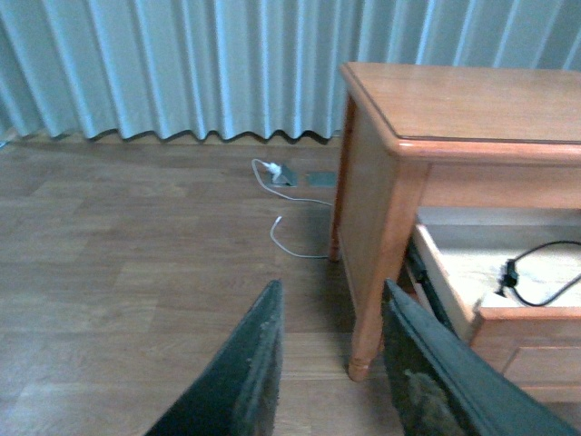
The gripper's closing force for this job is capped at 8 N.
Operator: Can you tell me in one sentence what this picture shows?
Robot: A dark two-fingered gripper points toward a wooden desk with an open drawer, on a wood-look floor in front of a pale blue curtain.
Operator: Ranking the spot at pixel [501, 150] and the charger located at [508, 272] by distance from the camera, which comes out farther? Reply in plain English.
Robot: The more distant is the charger located at [508, 272].
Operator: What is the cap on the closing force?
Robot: 8 N
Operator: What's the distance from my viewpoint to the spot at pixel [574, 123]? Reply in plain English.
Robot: Close to 0.448 meters.
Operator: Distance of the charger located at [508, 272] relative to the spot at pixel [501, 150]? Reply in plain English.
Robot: Close to 0.196 meters.
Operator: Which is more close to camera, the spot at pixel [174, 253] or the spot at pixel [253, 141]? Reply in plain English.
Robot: The spot at pixel [174, 253] is closest.
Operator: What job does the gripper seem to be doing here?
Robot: Possibly handling the cord in the open drawer
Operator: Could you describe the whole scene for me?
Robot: A brown wooden desk stands on the right with a drawer open, and a black cord lies in its pale interior. Thin white cord runs across the grey-brown wood-look floor on the left side of the desk, near a small device by the curtain. A light blue pleated curtain hangs across the back, and dark gripper fingers reach in from the bottom.
